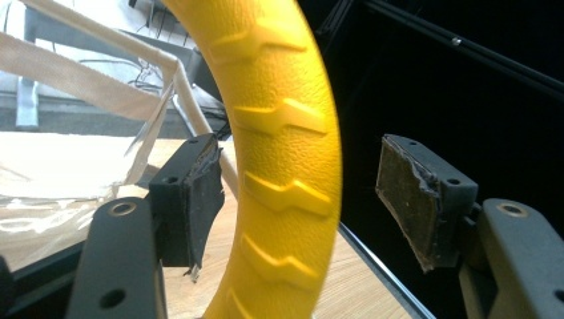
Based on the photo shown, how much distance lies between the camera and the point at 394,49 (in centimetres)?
114.3

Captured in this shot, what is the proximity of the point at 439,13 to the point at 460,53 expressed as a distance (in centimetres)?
17.4

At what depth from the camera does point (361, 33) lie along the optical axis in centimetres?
123.5

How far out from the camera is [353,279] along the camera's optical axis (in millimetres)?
387

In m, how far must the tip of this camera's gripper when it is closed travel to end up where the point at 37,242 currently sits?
0.27

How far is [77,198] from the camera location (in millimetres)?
295

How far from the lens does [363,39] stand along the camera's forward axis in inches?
48.50

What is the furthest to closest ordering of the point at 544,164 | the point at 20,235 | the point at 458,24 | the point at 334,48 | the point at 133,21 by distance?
the point at 133,21, the point at 334,48, the point at 458,24, the point at 544,164, the point at 20,235

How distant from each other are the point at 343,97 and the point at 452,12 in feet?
1.66

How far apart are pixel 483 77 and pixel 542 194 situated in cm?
39.4

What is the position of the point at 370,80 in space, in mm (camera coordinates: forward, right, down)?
(1225, 375, -337)

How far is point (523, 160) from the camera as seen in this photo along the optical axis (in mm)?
867

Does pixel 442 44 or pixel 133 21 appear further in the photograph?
pixel 133 21

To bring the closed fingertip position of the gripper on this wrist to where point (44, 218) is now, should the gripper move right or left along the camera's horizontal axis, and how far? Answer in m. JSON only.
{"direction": "left", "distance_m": 0.228}

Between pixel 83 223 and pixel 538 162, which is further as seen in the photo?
pixel 538 162

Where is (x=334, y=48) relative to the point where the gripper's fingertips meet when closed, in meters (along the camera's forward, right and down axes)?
(1.215, 0.231, -0.515)

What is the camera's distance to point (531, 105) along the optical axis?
843mm

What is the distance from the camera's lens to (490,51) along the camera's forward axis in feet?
2.97

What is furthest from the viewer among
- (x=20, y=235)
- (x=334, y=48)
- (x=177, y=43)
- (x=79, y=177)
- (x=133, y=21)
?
(x=133, y=21)

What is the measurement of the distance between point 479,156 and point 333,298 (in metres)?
0.86

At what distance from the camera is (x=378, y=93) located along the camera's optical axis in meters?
1.20

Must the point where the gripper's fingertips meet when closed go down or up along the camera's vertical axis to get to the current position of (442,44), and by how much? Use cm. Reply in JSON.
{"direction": "up", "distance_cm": 40.8}

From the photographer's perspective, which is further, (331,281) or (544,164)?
(544,164)

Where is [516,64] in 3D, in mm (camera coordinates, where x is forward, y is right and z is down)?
(856, 702, -285)

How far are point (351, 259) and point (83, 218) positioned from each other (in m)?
0.34

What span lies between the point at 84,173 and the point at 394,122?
3.553ft

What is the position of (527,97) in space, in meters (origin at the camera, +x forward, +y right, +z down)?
(0.848, 0.726, -0.184)
